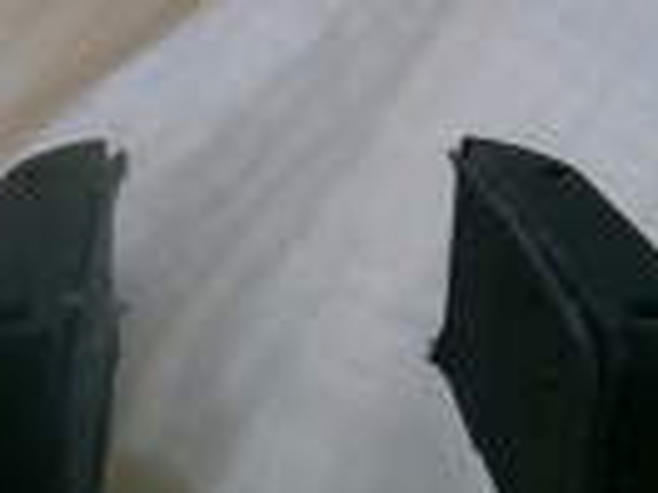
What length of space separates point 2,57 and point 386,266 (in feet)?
0.213

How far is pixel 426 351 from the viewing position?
0.149m

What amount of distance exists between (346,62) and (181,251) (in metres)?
0.045

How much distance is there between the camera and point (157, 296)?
0.142 m

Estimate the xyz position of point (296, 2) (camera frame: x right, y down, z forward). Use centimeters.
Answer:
(-0.5, -3.9, 17.1)

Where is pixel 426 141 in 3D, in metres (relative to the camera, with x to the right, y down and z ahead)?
(0.015, -0.017, 0.174)

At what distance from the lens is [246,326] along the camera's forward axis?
0.146 metres

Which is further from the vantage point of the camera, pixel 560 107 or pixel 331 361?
pixel 560 107

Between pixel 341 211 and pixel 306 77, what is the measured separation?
0.072 ft

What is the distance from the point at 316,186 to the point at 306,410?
3.5 cm

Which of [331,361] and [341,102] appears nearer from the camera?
[331,361]

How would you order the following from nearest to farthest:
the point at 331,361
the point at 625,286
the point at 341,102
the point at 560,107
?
the point at 625,286, the point at 331,361, the point at 341,102, the point at 560,107

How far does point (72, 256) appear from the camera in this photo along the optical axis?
0.268ft

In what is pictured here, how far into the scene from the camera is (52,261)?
8.1cm

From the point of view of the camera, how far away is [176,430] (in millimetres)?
135

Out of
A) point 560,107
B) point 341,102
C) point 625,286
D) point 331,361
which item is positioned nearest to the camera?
point 625,286

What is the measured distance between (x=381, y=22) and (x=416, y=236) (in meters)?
0.038

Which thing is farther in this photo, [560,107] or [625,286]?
[560,107]

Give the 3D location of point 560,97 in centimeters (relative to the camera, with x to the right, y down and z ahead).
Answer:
(3.9, -2.6, 19.1)

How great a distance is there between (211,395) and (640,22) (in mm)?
117

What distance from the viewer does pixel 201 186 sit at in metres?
0.151

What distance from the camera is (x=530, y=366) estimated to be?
0.087 m

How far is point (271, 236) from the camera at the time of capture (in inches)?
6.07
